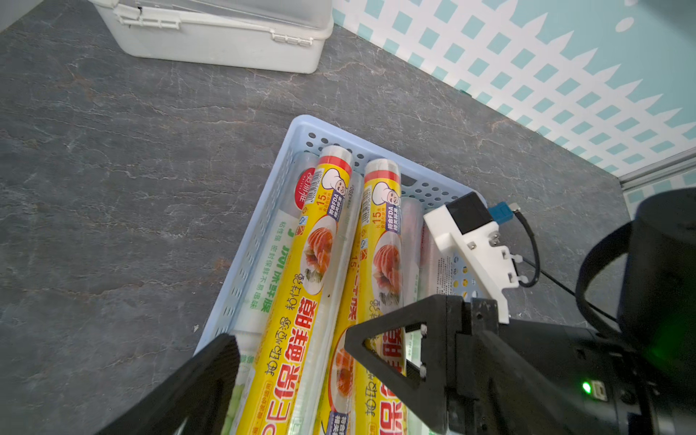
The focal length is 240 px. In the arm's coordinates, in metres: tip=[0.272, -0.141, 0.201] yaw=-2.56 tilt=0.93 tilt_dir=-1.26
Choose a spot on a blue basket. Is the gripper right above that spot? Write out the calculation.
Blue basket: at (310, 135)
Going straight down, the gripper lands at: (303, 337)
Gap right in the image ≈ -0.005 m, after correcting for the viewing angle (in raw pixels, the point is right of the landing spot)
Gap up in the image ≈ 0.191 m
Image right, in the arm's axes = (cos(yaw), sin(yaw)) = (cos(-2.56), sin(-2.56)) = (-0.836, -0.549)
Image up, in the arm's axes = (-sin(yaw), cos(yaw)) = (0.549, -0.836)
Move = gap right × image right + gap up × image up = -0.005 × (-0.836, -0.549) + 0.191 × (0.549, -0.836) = (0.109, -0.157) m
New position = tip + move = (0.272, -0.141) + (0.109, -0.157) = (0.381, -0.298) m
Length of the move = √(0.109² + (-0.157)²) = 0.191 m
Lined up (within 0.02 m)? 0.191 ≥ 0.02, so no
